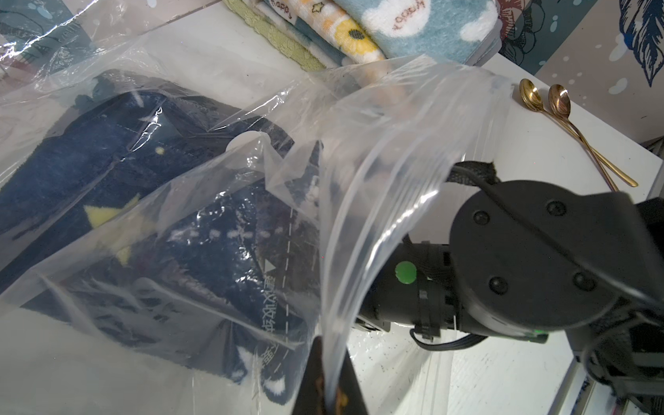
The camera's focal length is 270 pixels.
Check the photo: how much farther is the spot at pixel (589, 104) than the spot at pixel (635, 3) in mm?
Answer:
110 mm
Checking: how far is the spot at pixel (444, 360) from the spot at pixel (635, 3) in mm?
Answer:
555 mm
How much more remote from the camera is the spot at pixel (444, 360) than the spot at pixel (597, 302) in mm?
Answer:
181 mm
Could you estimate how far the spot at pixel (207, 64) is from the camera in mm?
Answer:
387 mm
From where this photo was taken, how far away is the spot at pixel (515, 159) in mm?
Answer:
388 mm
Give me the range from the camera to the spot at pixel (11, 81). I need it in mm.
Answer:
344 mm
